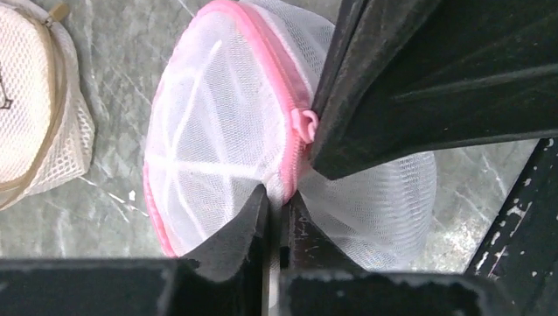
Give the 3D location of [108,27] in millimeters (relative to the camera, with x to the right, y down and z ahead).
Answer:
(-140, -107, 313)

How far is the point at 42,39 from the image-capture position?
29.6 centimetres

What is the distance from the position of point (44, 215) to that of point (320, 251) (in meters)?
0.342

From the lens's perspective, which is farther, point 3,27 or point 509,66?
point 3,27

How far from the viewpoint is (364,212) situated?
0.161 meters

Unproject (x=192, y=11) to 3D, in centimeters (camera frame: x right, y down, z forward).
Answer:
(-6.7, -11.3, 29.3)

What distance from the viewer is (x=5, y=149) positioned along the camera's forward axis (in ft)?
1.055

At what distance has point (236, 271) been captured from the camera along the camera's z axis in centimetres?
6.9

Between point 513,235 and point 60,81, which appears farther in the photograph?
point 60,81

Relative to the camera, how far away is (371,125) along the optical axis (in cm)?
9.4

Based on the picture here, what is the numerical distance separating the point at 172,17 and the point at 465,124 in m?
0.265

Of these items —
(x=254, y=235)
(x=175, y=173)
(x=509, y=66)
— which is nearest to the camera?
(x=509, y=66)

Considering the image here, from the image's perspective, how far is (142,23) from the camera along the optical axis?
305 mm

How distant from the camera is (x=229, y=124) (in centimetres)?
14.8

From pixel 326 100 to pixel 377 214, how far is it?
81 mm

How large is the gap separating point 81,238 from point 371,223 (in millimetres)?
278

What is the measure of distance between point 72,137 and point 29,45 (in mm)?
79

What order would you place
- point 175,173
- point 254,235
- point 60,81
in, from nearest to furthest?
point 254,235 → point 175,173 → point 60,81

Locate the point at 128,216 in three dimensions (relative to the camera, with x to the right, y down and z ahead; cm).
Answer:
(-12.6, 4.9, 32.3)

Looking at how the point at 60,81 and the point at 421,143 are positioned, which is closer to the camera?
the point at 421,143

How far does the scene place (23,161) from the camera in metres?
0.313

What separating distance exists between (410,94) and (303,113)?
34 mm

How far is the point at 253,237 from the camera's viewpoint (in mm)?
94
